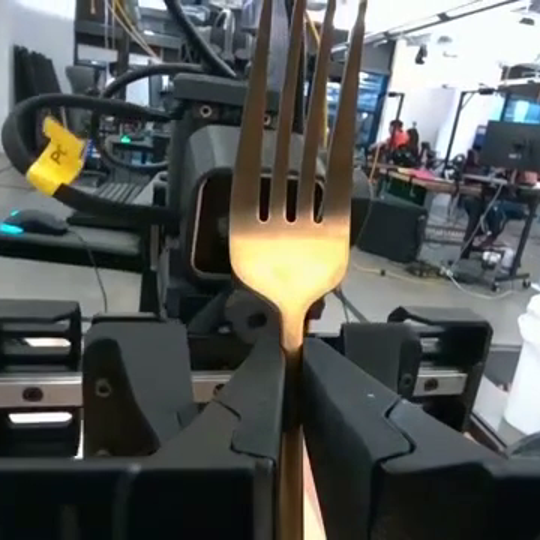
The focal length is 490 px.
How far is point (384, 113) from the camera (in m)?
5.133
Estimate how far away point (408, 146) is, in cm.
497.7
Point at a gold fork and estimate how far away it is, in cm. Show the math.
Pixel: (290, 254)
Opposite edges: (232, 263), (345, 271)
Span in pixels = √((345 − 232)² + (271 − 263)²) = 113 px
Actual span ≈ 2.6 cm
Distance = focal length × actual span ÷ span in pixels = 490 × 2.6 ÷ 113 = 11.3 cm
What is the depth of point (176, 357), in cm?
14.3
